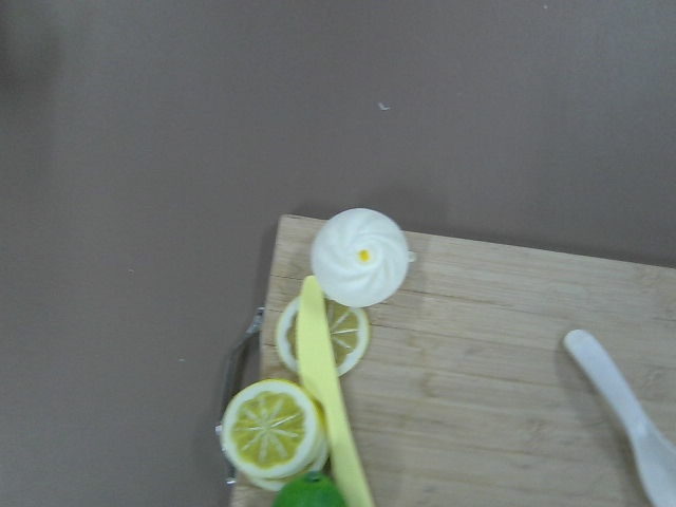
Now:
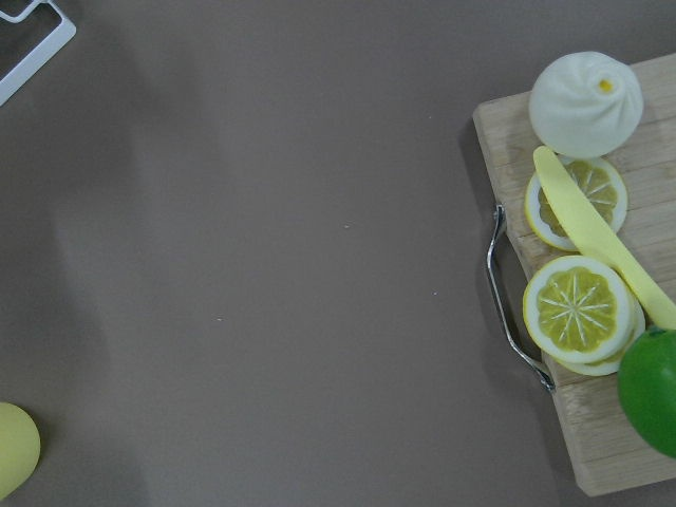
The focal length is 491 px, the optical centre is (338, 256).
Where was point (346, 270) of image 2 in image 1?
[111, 305]
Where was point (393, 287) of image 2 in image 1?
[145, 338]
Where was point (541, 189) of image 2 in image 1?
[297, 312]
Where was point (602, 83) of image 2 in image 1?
[362, 253]
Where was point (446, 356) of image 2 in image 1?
[164, 416]
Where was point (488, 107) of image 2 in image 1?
[289, 220]
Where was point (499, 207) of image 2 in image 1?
[262, 310]
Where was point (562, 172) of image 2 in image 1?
[320, 305]
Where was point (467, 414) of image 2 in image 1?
[159, 472]
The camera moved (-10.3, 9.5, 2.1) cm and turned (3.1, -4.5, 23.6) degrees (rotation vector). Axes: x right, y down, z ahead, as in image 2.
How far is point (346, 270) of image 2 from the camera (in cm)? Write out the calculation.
Match in image 1: (111, 305)
Lens distortion: small
Without the rotation = (111, 305) rotated by (-3.1, 4.5, -23.6) degrees = (196, 407)
Shift in x = 196 − 346 = -150 px
Pixels from centre = 196 − 338 = -142 px
Depth = (focal length × move right − pixels from centre × move ahead) ÷ shift = (491 × (-10.3) − (-142) × 2.1) ÷ (-150) = (-5057.3 − (-298.2)) ÷ (-150) = -4759.1 ÷ (-150) = 31.7 cm
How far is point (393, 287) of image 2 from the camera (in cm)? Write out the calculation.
Match in image 1: (145, 338)
Lens distortion: small
Without the rotation = (145, 338) rotated by (-3.1, 4.5, -23.6) degrees = (238, 425)
Shift in x = 238 − 393 = -155 px
Pixels from centre = 238 − 338 = -100 px
Depth = (focal length × move right − pixels from centre × move ahead) ÷ shift = (491 × (-10.3) − (-100) × 2.1) ÷ (-155) = (-5057.3 − (-210)) ÷ (-155) = -4847.3 ÷ (-155) = 31.3 cm
